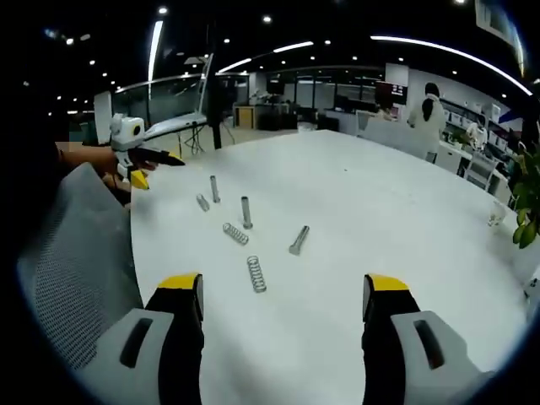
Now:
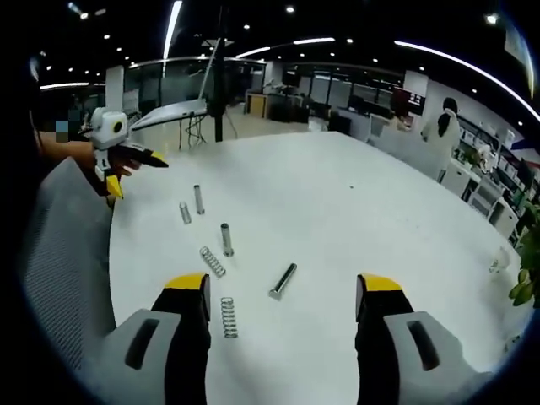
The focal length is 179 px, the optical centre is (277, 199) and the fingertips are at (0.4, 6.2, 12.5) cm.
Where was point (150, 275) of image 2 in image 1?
[177, 258]
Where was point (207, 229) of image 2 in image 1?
[226, 210]
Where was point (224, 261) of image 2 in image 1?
[245, 231]
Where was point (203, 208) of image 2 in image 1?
[219, 197]
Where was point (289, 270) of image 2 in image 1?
[303, 230]
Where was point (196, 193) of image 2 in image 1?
[212, 183]
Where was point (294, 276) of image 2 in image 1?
[307, 235]
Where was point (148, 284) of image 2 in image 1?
[175, 265]
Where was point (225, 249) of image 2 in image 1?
[245, 223]
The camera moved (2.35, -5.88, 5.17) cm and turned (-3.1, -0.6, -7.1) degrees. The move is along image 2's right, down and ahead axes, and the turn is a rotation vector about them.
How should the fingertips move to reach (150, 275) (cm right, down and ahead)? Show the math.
Same point in image 1: (177, 258)
Lens distortion: too large to triangulate
Depth ≈ 19.8 cm
Right of the camera ≈ -18.7 cm
Down from the camera ≈ 11.3 cm
From the fingertips = (right, down, depth) − fingertips = (-18.7, 11.3, 19.8) − (0.4, 6.2, 12.5) = (-19.1, 5.1, 7.3) cm
Between the fingers? no
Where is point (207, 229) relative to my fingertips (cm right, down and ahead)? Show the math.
Same point in image 1: (226, 210)
Lens distortion: small
Corrected for the turn = (226, 210) rotated by (3.1, 0.6, 7.1) degrees = (228, 194)
Shift in y = 194 − 229 = -35 px
Pixels from centre = 194 − 199 = -5 px
Depth = (focal length × move down − pixels from centre × move ahead) / shift = (179 × (-5.88) − (-5) × 5.17) / (-35) = (-1052.52 − (-25.85)) / (-35) = -1026.67 / (-35) = 29.3 cm
Right of the camera ≈ -12.1 cm
Down from the camera ≈ 5.1 cm
From the fingertips = (right, down, depth) − fingertips = (-12.1, 5.1, 29.3) − (0.4, 6.2, 12.5) = (-12.5, -1.1, 16.8) cm
Between the fingers? no
